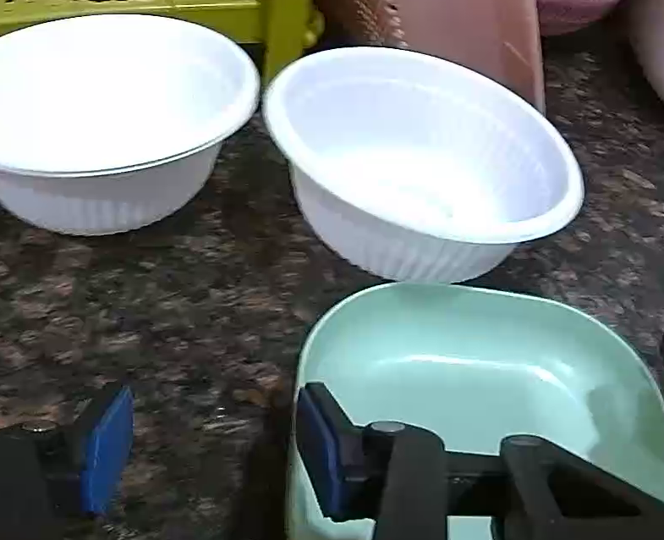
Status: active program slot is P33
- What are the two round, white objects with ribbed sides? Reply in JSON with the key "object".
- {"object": "bowls"}
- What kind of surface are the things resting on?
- A dark speckled countertop
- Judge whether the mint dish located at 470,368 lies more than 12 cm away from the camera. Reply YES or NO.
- YES
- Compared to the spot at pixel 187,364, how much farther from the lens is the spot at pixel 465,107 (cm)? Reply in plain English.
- The spot at pixel 465,107 is more remote from the camera than the spot at pixel 187,364 by 7.5 cm.
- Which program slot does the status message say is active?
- The active program slot is P33.
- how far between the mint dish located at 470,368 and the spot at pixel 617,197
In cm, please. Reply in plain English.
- Measured point to point, the mint dish located at 470,368 and the spot at pixel 617,197 are 19.9 cm apart.
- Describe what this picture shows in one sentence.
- A gripper with blue pads is held over a dark speckled counter with two white bowls and a mint green dish, and there are some yellow-green and pinkish items behind them.
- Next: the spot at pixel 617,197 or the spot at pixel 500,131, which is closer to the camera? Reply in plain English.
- Between the spot at pixel 500,131 and the spot at pixel 617,197, the nearer to the camera turns out to be the spot at pixel 500,131.
